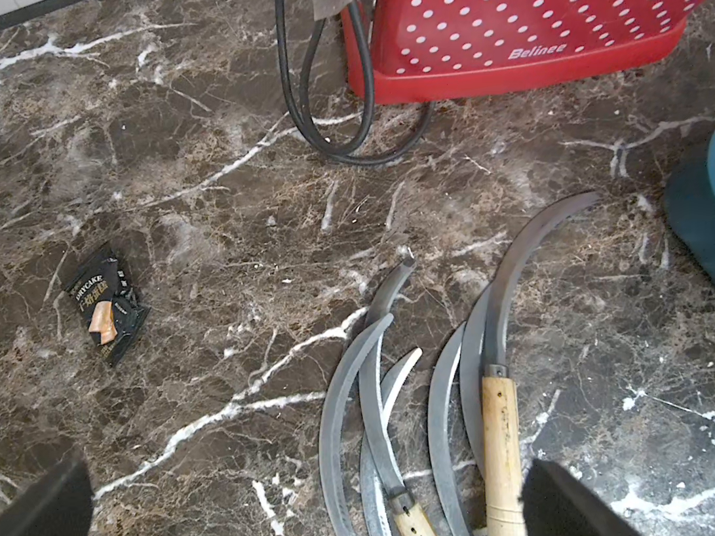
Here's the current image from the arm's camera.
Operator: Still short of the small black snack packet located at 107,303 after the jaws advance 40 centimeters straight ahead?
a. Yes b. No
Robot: b
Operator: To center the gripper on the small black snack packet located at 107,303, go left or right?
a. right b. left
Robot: b
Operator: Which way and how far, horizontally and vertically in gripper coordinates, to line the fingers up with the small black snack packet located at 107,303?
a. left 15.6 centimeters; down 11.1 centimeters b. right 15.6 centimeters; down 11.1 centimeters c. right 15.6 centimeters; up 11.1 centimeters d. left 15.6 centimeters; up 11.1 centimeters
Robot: a
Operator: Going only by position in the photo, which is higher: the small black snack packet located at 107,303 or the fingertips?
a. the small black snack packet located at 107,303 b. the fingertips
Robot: a
